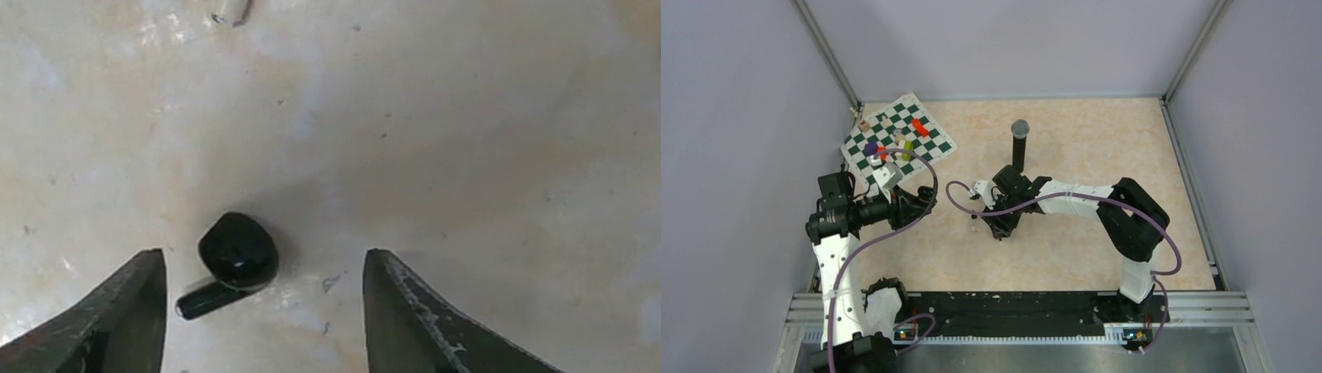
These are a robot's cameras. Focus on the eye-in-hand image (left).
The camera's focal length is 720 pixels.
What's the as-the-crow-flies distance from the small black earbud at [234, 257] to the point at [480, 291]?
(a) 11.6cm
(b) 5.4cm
b

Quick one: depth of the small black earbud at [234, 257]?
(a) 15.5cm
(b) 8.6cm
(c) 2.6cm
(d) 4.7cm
a

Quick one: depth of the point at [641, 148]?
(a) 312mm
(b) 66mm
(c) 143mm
c

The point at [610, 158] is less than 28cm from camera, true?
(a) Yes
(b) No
a

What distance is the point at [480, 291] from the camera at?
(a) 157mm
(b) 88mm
a

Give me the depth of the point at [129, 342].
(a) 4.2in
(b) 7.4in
a

